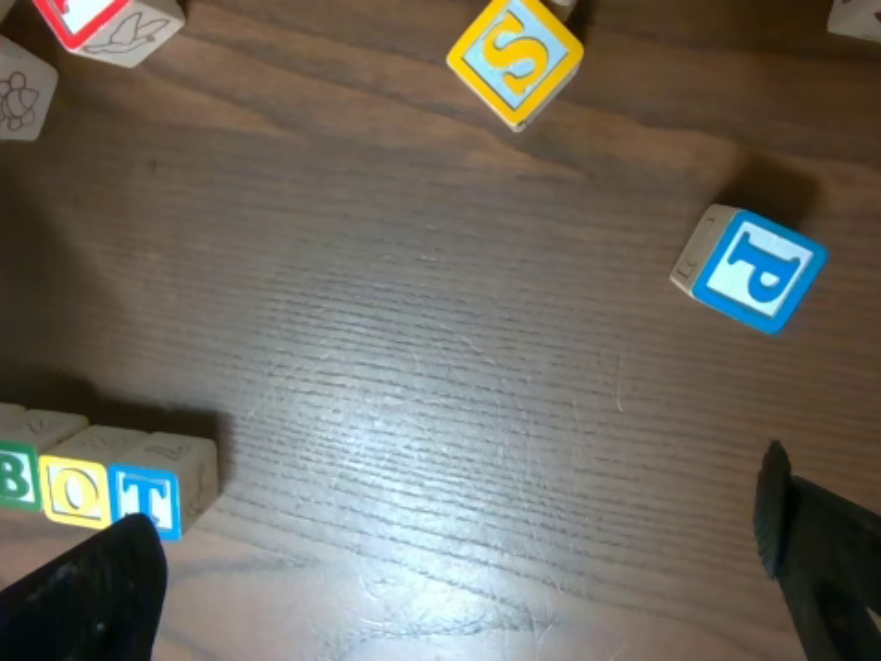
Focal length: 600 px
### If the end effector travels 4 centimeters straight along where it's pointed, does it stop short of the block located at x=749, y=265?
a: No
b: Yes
b

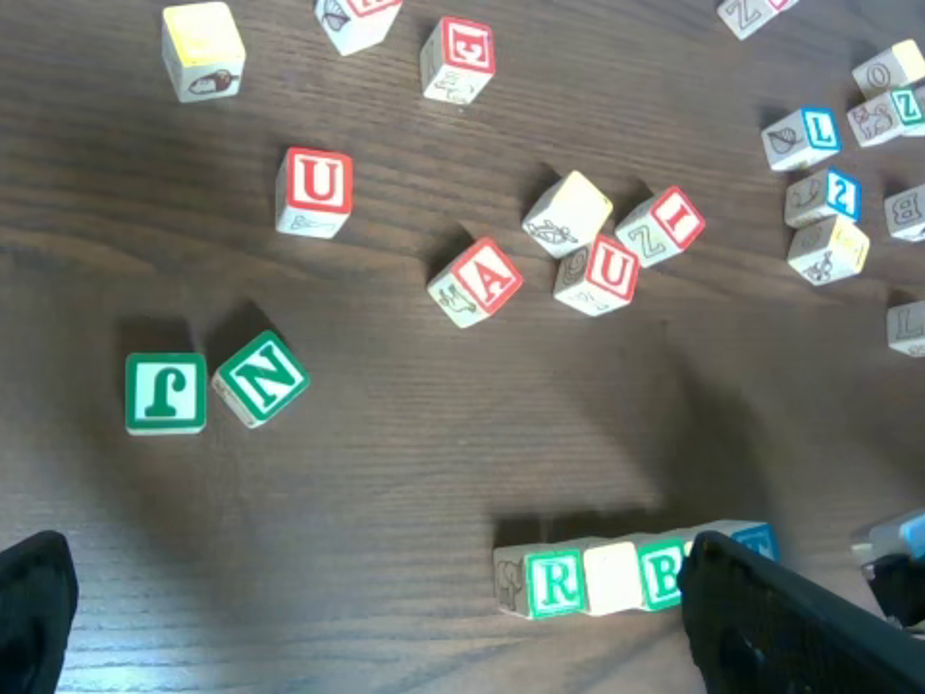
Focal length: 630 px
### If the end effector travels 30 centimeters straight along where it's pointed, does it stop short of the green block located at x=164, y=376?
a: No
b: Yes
a

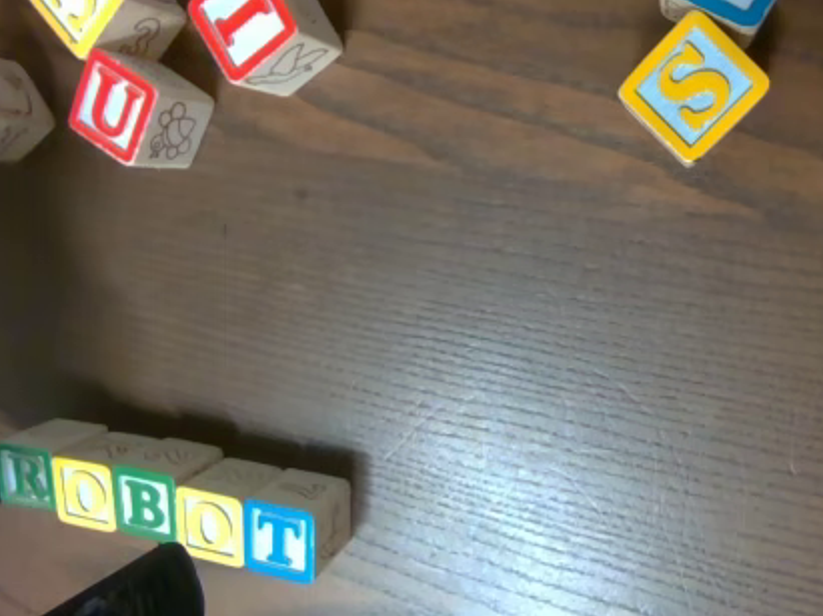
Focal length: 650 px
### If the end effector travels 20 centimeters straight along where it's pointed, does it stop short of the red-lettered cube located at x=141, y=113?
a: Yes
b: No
b

